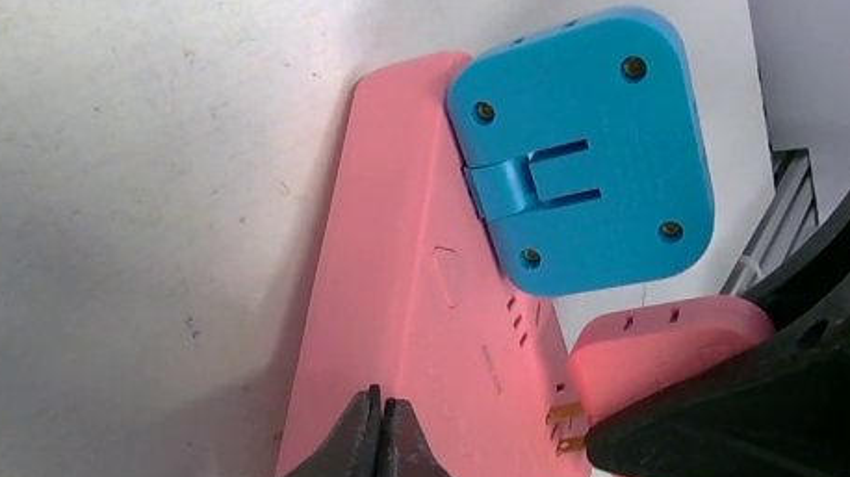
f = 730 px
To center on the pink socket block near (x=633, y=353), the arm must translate right.
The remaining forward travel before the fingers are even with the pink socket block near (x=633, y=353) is 0.04m.
